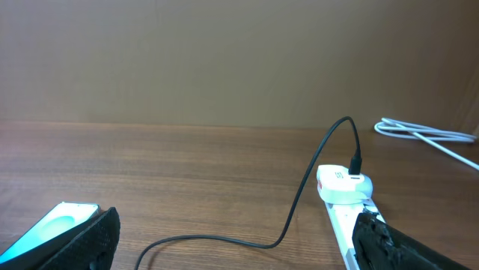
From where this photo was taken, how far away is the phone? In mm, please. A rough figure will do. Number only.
343
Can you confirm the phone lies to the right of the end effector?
no
